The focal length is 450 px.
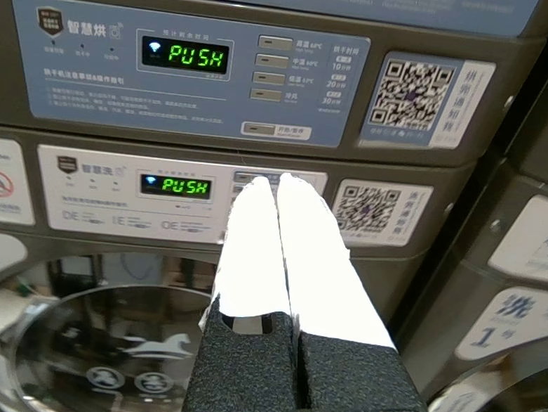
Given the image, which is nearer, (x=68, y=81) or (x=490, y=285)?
(x=68, y=81)

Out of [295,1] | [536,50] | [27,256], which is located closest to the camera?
[295,1]

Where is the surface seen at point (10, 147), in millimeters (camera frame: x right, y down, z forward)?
(-248, -55, 412)

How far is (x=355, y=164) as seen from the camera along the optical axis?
1.504 feet

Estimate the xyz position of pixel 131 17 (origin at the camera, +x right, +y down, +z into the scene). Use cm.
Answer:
(-11.0, -14.5, 34.4)

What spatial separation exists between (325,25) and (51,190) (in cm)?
30.3

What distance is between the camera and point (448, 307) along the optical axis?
0.624 m

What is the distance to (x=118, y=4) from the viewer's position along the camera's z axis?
339mm

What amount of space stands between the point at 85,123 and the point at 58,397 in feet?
1.711

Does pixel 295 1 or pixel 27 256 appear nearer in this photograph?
pixel 295 1

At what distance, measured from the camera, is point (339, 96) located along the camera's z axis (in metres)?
0.405

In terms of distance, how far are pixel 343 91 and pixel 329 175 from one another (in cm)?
9.3

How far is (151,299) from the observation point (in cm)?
58.1

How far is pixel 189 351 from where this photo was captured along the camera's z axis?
0.659 m

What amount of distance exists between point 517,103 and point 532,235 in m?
0.146

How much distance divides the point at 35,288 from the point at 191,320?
0.204m

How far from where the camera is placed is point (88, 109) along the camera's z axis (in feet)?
1.277

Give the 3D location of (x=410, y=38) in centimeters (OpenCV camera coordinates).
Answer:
(11.1, -13.7, 38.4)

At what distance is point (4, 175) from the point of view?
1.409 ft

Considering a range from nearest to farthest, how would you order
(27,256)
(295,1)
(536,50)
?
(295,1)
(536,50)
(27,256)

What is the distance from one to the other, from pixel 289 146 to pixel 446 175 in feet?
0.572

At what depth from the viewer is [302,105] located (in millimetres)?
406

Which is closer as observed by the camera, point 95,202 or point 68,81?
point 68,81
